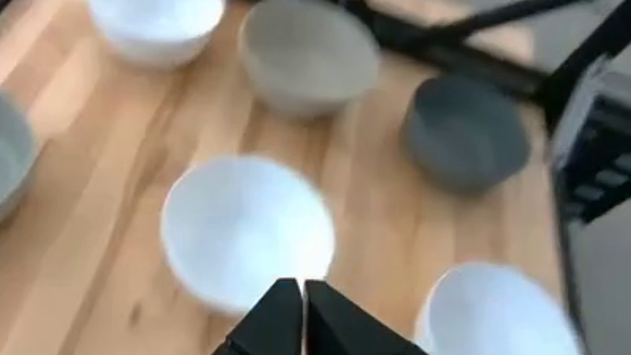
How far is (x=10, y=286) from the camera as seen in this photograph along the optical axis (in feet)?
1.331

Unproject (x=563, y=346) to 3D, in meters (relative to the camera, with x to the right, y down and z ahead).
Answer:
(0.234, 0.161, 0.502)

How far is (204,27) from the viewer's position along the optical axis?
24.59 inches

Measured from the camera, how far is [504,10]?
70.7 cm

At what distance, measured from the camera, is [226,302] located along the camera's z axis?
16.90 inches

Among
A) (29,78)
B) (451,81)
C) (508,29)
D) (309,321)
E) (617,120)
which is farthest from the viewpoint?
(508,29)

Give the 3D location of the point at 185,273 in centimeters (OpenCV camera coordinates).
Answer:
(-11.9, 8.7, 44.9)

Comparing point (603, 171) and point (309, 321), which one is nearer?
point (309, 321)

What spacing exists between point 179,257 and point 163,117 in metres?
0.184

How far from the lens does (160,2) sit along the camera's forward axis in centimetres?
64.8

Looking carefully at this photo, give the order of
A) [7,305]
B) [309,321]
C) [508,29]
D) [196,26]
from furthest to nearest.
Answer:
1. [508,29]
2. [196,26]
3. [7,305]
4. [309,321]

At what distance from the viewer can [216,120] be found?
58.6 cm

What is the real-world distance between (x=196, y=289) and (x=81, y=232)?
123 mm

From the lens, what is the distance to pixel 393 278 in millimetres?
545

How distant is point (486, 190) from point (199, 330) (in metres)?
0.406

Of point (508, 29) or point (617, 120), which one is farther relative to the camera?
point (508, 29)

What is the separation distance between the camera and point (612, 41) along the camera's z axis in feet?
2.297

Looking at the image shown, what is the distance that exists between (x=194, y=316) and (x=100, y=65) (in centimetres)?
31.9

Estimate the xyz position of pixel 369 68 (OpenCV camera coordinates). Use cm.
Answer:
(6.4, -13.4, 65.5)

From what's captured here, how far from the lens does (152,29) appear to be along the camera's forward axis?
63.3cm

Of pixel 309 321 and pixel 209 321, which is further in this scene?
pixel 209 321

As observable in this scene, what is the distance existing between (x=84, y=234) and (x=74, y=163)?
0.270ft

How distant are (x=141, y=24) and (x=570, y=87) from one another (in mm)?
585
